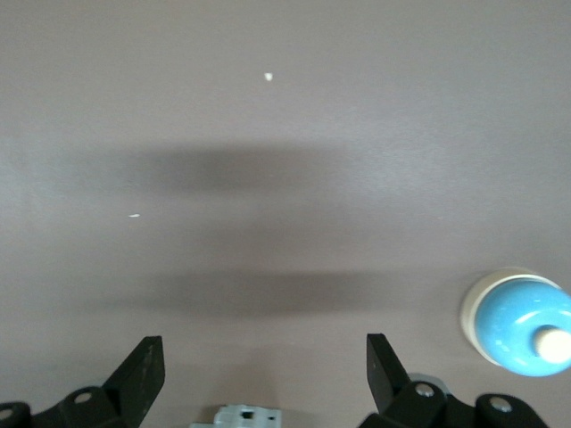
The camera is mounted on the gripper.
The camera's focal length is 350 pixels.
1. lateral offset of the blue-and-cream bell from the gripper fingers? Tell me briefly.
14.4 cm right, approximately.
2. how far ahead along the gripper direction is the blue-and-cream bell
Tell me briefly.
3.2 cm ahead.
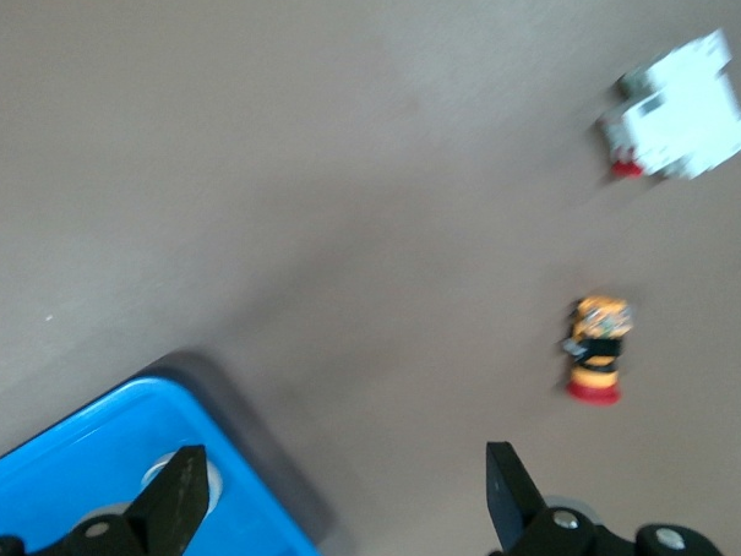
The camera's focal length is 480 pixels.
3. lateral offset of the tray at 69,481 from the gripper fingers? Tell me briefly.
25.8 cm left, approximately.
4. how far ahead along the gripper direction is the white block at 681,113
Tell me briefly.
14.6 cm ahead.
